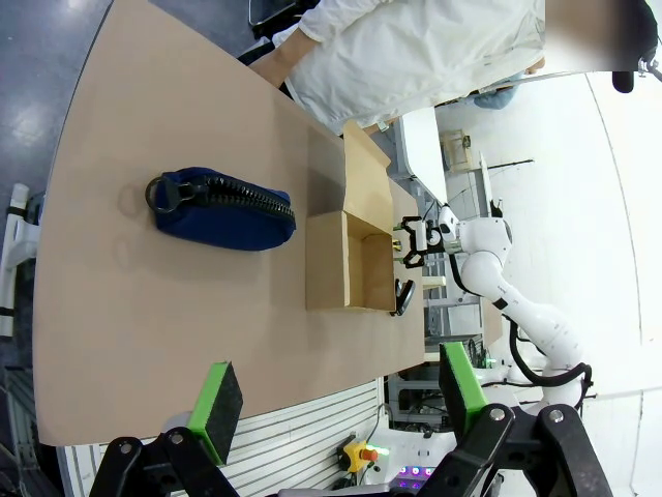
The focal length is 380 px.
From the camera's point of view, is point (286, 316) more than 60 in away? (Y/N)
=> N
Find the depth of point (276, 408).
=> 59.9 cm
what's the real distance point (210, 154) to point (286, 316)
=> 30.3 cm
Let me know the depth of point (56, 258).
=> 32.2 cm
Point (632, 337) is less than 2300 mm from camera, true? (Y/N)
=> N
